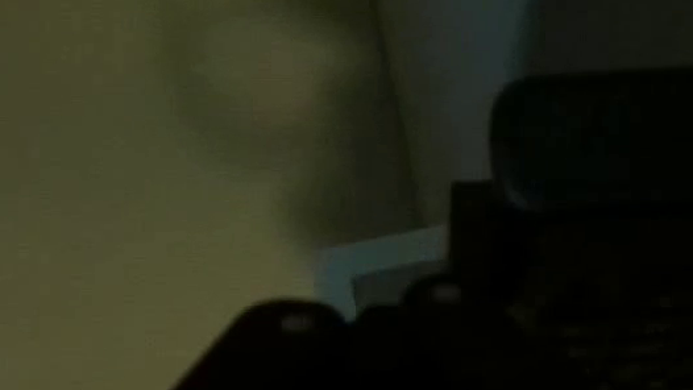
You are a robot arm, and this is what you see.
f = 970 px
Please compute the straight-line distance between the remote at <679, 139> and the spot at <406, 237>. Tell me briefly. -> The distance from the remote at <679, 139> to the spot at <406, 237> is 10.2 inches.
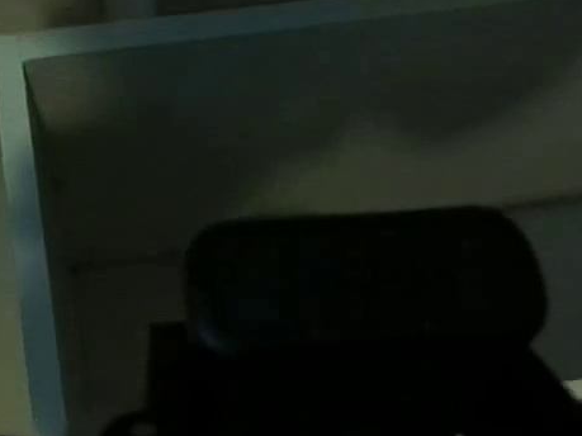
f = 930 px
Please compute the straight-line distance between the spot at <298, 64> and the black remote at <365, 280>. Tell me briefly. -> The distance from the spot at <298, 64> to the black remote at <365, 280> is 13.2 inches.
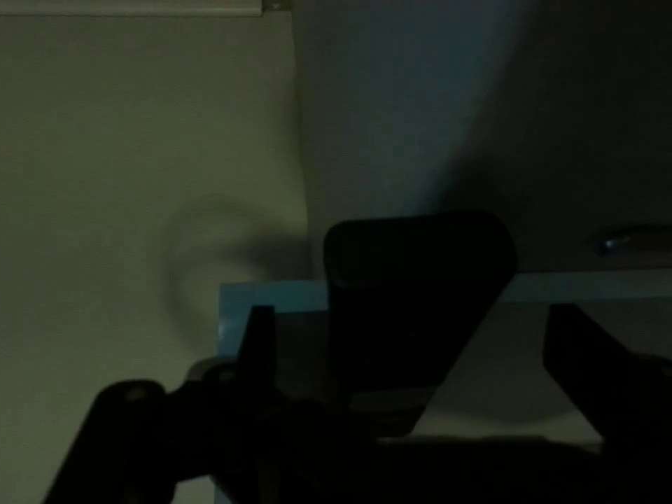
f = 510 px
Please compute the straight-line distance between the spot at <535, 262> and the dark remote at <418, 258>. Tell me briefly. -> The distance from the spot at <535, 262> to the dark remote at <418, 258> is 3.1 inches.
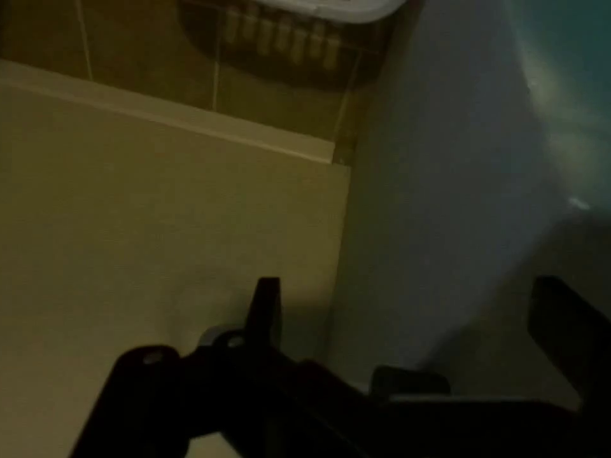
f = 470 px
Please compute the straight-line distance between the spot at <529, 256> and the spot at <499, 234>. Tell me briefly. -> The distance from the spot at <529, 256> to the spot at <499, 234> is 1.5 inches.
